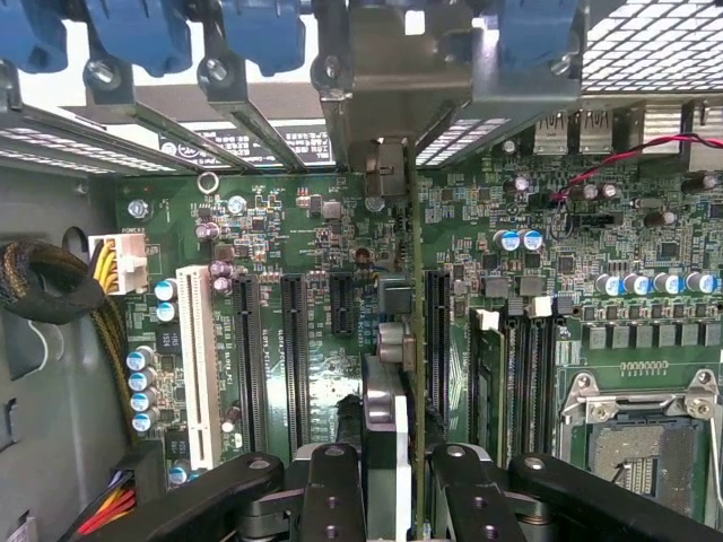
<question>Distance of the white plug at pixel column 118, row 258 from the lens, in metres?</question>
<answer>Approximately 0.166 metres.</answer>
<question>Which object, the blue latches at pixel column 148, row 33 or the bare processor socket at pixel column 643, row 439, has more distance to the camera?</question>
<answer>The bare processor socket.</answer>
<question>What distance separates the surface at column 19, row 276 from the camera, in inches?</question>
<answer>Approximately 5.1 inches.</answer>
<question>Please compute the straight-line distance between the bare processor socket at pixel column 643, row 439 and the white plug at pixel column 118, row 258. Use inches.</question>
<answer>Approximately 9.4 inches.</answer>
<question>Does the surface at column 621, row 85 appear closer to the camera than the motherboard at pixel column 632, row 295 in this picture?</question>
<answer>Yes.</answer>
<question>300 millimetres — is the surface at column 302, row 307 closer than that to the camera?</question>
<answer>Yes.</answer>
